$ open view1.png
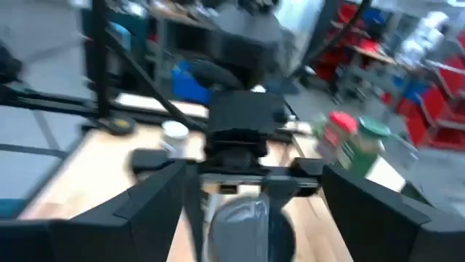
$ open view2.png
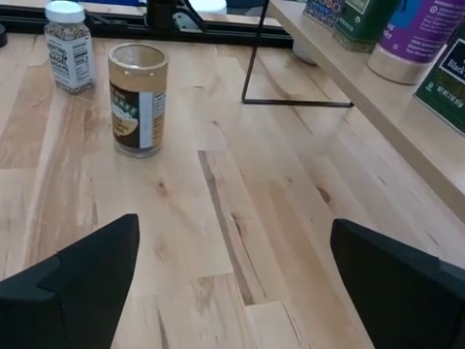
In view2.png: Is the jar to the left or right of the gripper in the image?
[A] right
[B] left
[B] left
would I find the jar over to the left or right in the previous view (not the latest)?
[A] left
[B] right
[B] right
